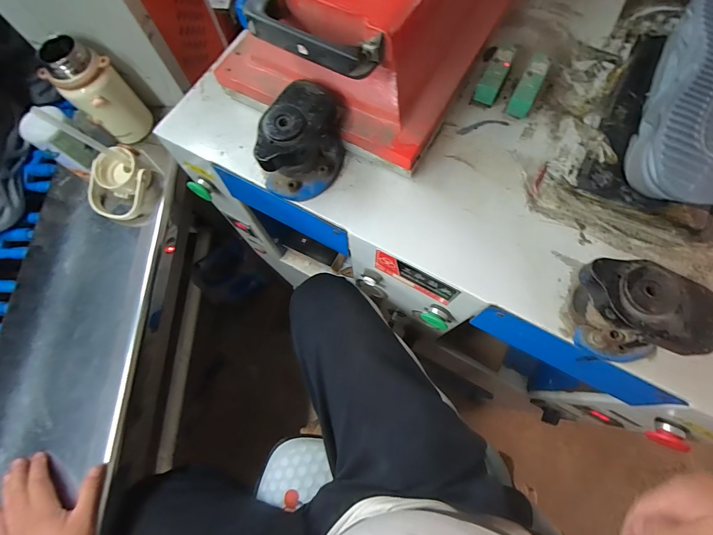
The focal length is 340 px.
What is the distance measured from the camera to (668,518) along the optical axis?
10.87 inches

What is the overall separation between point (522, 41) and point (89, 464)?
85.8cm

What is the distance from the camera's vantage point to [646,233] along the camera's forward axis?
15.48 inches

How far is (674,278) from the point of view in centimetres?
30.6

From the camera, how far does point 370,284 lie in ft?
1.648

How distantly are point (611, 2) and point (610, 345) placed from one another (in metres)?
0.524

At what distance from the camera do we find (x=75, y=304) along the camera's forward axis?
55.9 cm

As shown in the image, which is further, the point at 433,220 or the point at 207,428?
the point at 207,428

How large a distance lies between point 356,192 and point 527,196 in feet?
0.682

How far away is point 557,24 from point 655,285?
16.28 inches

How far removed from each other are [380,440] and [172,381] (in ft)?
3.451

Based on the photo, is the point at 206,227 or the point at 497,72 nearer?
the point at 497,72

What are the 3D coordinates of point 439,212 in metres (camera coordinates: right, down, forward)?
(0.102, -0.067, 0.419)

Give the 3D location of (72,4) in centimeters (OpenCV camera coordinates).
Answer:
(-40.4, -37.5, 48.7)

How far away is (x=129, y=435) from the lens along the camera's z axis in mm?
714

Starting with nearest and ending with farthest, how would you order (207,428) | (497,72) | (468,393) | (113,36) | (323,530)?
(323,530) < (497,72) < (113,36) < (468,393) < (207,428)

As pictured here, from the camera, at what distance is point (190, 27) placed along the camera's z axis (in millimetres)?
652

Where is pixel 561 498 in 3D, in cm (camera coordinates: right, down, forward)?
(62.7, 70.6, 104.6)

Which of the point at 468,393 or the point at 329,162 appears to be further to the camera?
the point at 468,393

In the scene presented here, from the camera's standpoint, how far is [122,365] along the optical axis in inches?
20.89

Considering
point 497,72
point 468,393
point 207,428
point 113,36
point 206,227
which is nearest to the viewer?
point 497,72

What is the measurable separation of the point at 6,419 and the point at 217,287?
25.11 inches

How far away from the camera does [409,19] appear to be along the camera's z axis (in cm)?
35.1
